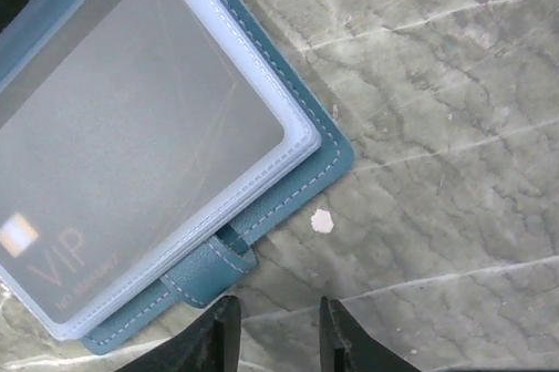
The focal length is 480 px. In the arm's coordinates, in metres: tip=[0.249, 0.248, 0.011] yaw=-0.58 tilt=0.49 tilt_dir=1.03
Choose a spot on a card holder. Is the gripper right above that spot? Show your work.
Card holder: pixel (215, 266)
Spot straight below the gripper: (280, 301)
Gap right in the picture ~ -0.018 m
Gap up in the picture ~ 0.016 m
Picture right, in the arm's axes = (cos(yaw), sin(yaw)) = (cos(-0.58), sin(-0.58)) = (0.836, -0.548)
Picture up, in the arm's axes = (-sin(yaw), cos(yaw)) = (0.548, 0.836)
Move = gap right * picture right + gap up * picture up = -0.018 * (0.836, -0.548) + 0.016 * (0.548, 0.836) = (-0.006, 0.023) m
New position = tip + move = (0.249, 0.248) + (-0.006, 0.023) = (0.243, 0.271) m
Distance to move = sqrt((-0.006)**2 + 0.023**2) = 0.024 m
Lined up (within 0.02 m)? 0.024 >= 0.02, so no
